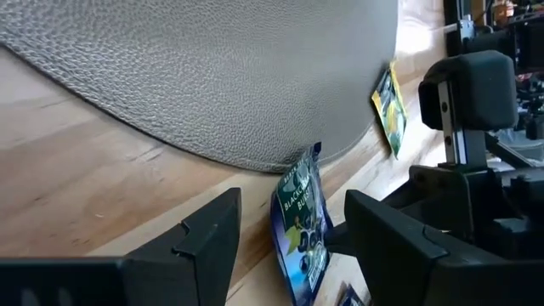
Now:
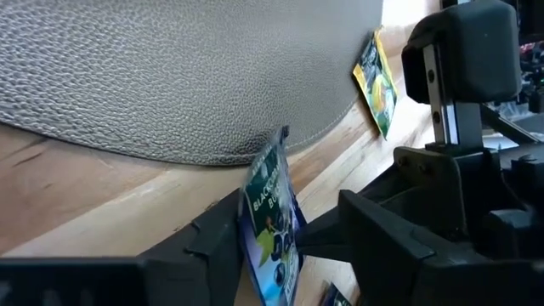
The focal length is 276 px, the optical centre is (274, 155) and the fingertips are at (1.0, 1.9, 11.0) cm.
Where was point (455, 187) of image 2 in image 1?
[464, 198]
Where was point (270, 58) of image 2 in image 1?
[310, 85]
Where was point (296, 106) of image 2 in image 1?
[327, 126]
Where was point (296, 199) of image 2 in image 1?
[325, 205]
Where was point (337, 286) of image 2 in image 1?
[354, 288]
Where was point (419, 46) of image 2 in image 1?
[434, 82]
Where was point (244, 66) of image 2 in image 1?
[291, 91]
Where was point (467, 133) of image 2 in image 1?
[473, 154]
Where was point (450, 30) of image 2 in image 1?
[460, 71]
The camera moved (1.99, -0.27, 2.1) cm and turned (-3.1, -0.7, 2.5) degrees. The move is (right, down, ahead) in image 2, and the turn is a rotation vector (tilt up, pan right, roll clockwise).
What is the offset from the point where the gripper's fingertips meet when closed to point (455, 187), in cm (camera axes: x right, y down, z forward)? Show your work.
Same point in image 1: (464, 198)
Lens distortion: small, but the shift is too small to rely on once the turn is undone
Estimated depth ≈ 11.8 cm
Right of the camera = (x - centre x) × depth / focal length = (455 - 274) × 11.8 / 276 = 7.7 cm
Down from the camera = (y - centre y) × depth / focal length = (187 - 155) × 11.8 / 276 = 1.4 cm
Offset = (right, down, depth) - fingertips = (7.7, 1.4, 11.8) - (1.0, 1.9, 11.0) = (6.7, -0.5, 0.8) cm
Between the fingers? no
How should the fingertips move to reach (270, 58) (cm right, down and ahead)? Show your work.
Same point in image 1: (310, 85)
Lens distortion: small
Corrected for the turn = (310, 85) rotated by (3.1, 0.7, -2.5) degrees = (311, 67)
Parallax in x = 311 - 270 = 41 px
Pixels from centre = 311 - 274 = 37 px
Depth = (focal length × move right - pixels from centre × move ahead) / parallax = (276 × 1.99 - 37 × 2.1) / 41 = (549.24 - 77.7) / 41 = 471.54 / 41 = 11.5 cm
Right of the camera = (x - centre x) × depth / focal length = (270 - 274) × 11.5 / 276 = -0.2 cm
Down from the camera = (y - centre y) × depth / focal length = (58 - 155) × 11.5 / 276 = -4.0 cm
Offset = (right, down, depth) - fingertips = (-0.2, -4.0, 11.5) - (1.0, 1.9, 11.0) = (-1.2, -5.9, 0.5) cm
Between the fingers? no
